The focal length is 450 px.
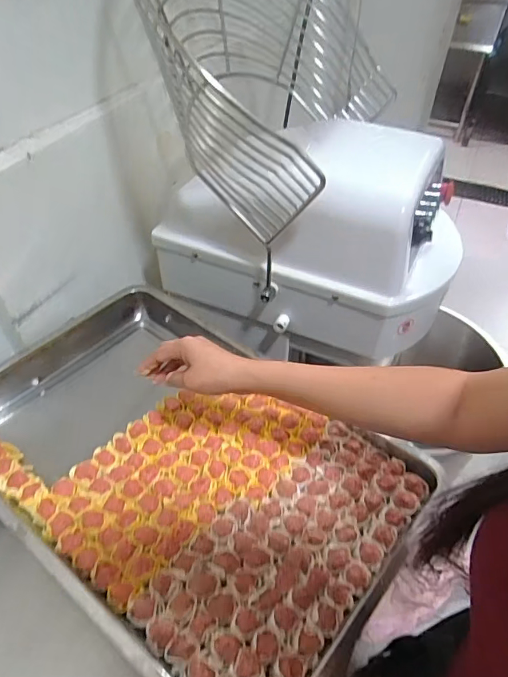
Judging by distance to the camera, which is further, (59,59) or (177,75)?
(59,59)

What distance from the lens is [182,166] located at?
3.181 feet

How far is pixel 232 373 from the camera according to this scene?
1.551 ft

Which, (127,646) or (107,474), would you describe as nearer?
(127,646)

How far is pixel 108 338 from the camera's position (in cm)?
74.1

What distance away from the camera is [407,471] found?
552 millimetres

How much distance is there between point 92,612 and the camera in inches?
16.40

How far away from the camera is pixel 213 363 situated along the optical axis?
1.568 ft

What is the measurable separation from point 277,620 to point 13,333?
56.9 centimetres

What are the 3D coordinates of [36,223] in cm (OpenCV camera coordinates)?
(-31.4, -16.0, 69.4)

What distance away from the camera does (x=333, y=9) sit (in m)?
0.894

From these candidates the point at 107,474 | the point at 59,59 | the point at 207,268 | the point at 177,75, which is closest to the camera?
the point at 107,474

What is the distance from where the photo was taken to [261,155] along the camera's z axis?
0.643 meters

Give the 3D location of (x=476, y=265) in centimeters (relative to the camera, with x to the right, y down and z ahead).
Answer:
(98.3, -30.9, 205.7)

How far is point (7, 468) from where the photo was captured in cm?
55.2

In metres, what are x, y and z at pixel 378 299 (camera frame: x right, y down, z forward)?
(0.195, -0.056, 0.725)

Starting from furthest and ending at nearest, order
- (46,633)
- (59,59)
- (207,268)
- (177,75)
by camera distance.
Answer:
(207,268), (59,59), (177,75), (46,633)

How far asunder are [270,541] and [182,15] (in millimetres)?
797

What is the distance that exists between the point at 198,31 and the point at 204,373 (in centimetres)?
62.7

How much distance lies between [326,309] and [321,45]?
478mm

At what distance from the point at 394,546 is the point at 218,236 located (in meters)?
0.573

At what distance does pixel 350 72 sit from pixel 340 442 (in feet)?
2.384

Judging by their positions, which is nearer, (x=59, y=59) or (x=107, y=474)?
(x=107, y=474)
